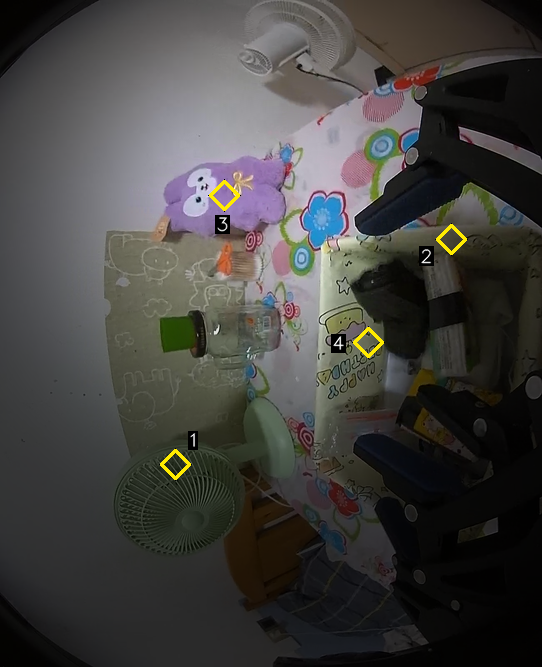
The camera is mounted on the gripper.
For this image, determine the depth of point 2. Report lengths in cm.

10.5 centimeters

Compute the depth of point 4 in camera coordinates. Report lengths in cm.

21.3 centimeters

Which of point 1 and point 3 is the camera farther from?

Point 3

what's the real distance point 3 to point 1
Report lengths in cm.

39.1 centimeters

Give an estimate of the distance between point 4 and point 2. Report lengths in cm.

12.2 centimeters

